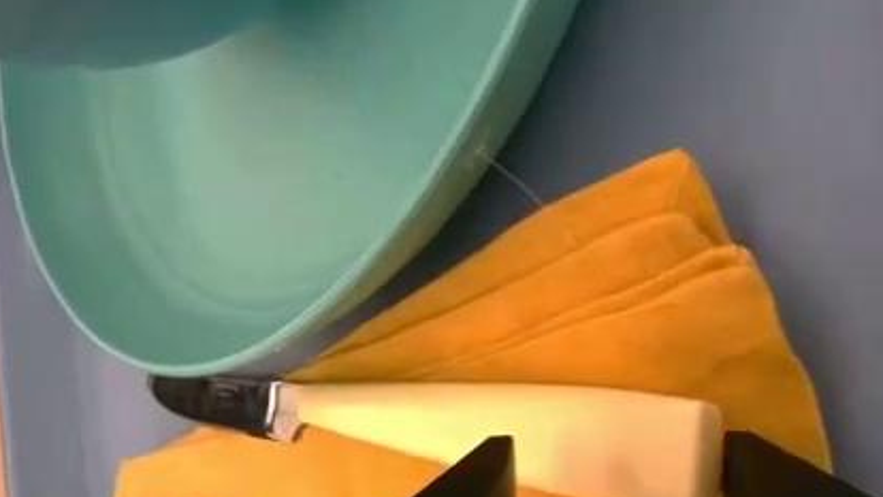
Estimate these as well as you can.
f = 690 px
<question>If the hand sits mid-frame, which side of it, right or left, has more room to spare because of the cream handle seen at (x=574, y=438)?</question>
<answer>left</answer>
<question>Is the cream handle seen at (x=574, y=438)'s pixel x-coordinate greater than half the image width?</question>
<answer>yes</answer>
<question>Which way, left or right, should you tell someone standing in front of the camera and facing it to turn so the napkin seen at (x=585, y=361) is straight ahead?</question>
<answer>left</answer>
